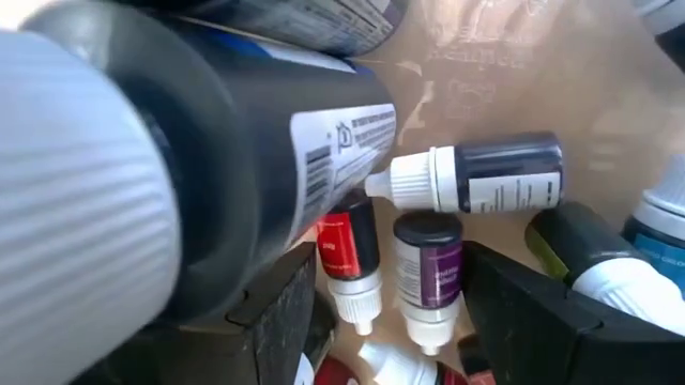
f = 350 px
The large dark bottle at pixel (214, 160) and the surface at (600, 256): which one is nearer to the camera?
Answer: the large dark bottle at pixel (214, 160)
Is the surface at (544, 305) farther from the camera than the surface at (466, 29), or is it the other way around?
Answer: the surface at (466, 29)
Given the surface at (382, 160) and the surface at (538, 354), return the one farther from the camera.
Answer: the surface at (382, 160)
distance camera the surface at (245, 299)
Answer: 6.8 centimeters
What is the true 3D distance from the large dark bottle at pixel (214, 160) to the surface at (538, 354)?
Answer: 6.8 centimeters
Work out how far the surface at (483, 202) is from the camera's viewpoint.
Answer: 8.3 centimeters
What's the straight distance from the surface at (382, 160) over to the surface at (466, 29)?
Answer: 4.4 centimeters
